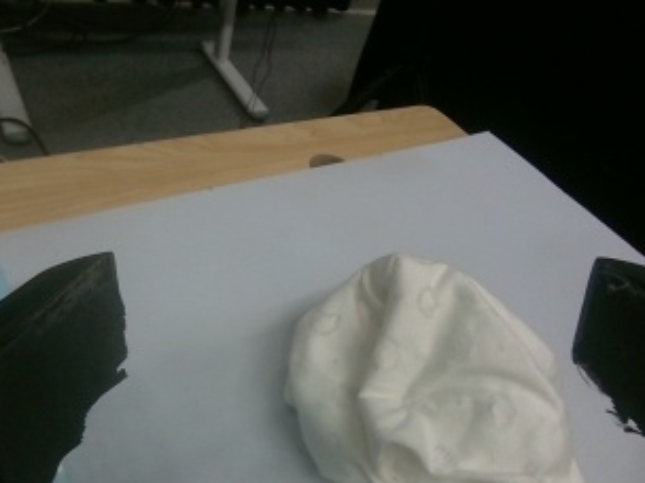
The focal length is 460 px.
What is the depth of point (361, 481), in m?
0.229
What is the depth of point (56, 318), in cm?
6.7
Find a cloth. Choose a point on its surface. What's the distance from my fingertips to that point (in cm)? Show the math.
Where the fingertips would meet: at (344, 285), depth ≈ 11.4 cm
Cloth: at (433, 382), depth ≈ 23.7 cm
Ahead = object depth - fingertip depth = 23.7 - 11.4 = 12.3 cm
Right of the fingertips ≈ 5.7 cm
Down from the fingertips ≈ 5.8 cm
Distance = sqrt(ahead^2 + right^2 + down^2) = sqrt(12.3^2 + 5.7^2 + 5.8^2) = 14.7 cm
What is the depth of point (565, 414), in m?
0.231
